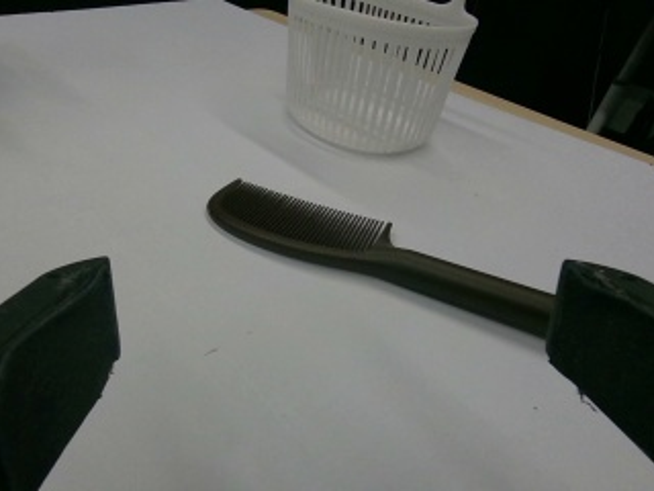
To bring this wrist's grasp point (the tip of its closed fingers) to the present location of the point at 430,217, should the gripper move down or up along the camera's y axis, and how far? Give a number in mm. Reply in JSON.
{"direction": "up", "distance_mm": 24}

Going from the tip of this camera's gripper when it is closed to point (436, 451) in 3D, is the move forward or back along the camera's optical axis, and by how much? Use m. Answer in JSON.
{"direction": "forward", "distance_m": 0.056}

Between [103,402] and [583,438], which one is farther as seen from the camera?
[583,438]

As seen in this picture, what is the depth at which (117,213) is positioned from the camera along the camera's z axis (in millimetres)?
247

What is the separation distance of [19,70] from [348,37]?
0.306m

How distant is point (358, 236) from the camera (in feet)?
0.832

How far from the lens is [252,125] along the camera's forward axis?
354 millimetres

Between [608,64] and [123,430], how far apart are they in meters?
1.830

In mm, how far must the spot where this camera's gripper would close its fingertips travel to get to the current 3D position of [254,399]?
86

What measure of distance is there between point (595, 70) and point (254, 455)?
1849 mm

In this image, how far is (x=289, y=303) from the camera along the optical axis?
8.43 inches

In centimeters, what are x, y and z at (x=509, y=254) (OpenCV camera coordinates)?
(10.6, 0.5, 26.8)

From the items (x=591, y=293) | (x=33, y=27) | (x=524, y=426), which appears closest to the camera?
(x=591, y=293)

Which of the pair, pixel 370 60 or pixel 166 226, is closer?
pixel 166 226

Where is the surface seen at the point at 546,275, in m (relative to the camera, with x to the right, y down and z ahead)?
(0.123, 0.017, 0.259)

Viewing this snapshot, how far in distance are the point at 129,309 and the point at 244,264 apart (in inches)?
2.39

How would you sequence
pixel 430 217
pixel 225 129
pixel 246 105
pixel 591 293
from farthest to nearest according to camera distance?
pixel 246 105
pixel 225 129
pixel 430 217
pixel 591 293

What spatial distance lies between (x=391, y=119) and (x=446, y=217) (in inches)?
3.24

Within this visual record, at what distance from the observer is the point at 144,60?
436 mm

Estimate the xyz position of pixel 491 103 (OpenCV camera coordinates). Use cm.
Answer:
(18.3, -15.9, 51.1)

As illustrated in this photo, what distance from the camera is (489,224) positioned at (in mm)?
290

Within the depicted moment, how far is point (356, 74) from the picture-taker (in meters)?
0.302

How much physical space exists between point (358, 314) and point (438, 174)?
0.156 meters

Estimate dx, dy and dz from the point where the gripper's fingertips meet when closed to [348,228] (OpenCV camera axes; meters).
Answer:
(0.012, -0.016, 0.147)

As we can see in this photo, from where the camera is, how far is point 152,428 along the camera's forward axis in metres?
0.157

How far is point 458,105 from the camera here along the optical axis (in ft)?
1.442

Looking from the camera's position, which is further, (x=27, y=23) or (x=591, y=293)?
(x=27, y=23)
